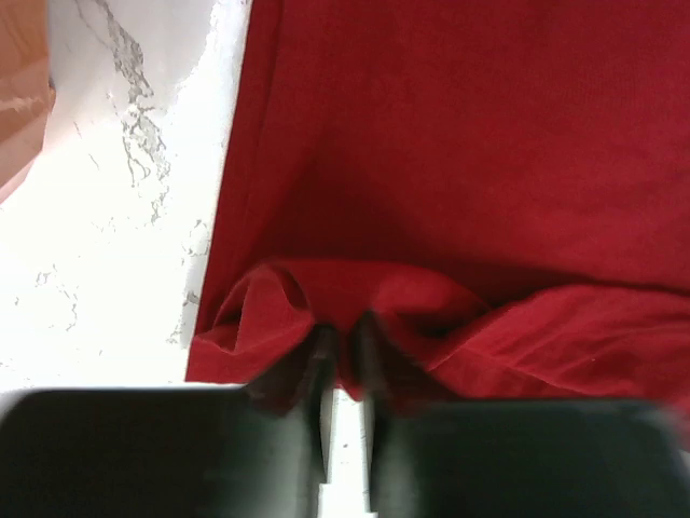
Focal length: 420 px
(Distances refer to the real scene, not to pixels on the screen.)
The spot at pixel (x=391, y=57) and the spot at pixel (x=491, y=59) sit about 41 mm from each other.
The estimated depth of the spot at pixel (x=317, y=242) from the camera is 209 mm.
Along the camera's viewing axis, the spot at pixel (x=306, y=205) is 197 mm out.
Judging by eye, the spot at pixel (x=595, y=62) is 173 mm from the camera.
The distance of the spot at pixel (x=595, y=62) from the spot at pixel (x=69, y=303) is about 272 mm.
